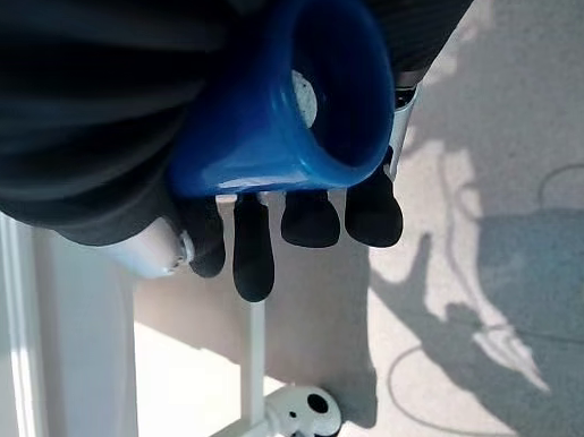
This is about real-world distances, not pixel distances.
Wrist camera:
From the spot at (489, 284) to the spot at (504, 186) it is 5.4 inches.
Measured from the camera, the spot at (441, 283) is 22.1 inches away.
As far as I can tell, the spot at (489, 284) is 20.8 inches from the camera.
Of the spot at (504, 186) and the spot at (388, 233), the one nearer the lens is the spot at (388, 233).
Ranking the spot at (425, 303) and the spot at (303, 61) by depth, the farther comes out as the spot at (425, 303).
distance from the spot at (425, 303) to the spot at (303, 61) is roughly 22.1 inches
